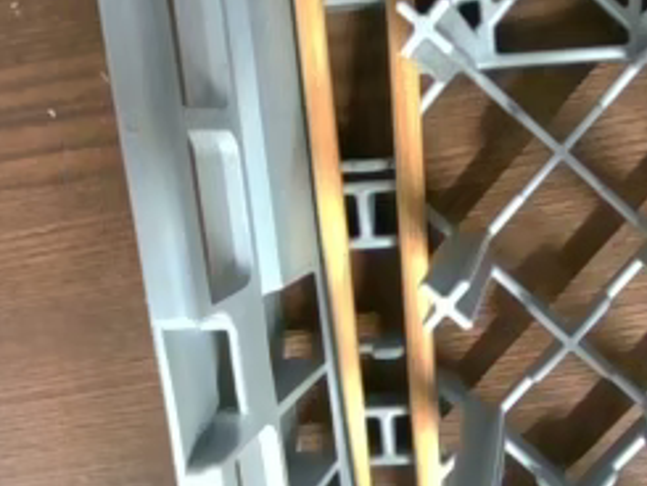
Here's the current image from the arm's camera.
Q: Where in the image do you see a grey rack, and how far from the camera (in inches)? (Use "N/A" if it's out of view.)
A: (x=188, y=381), 7.3 in
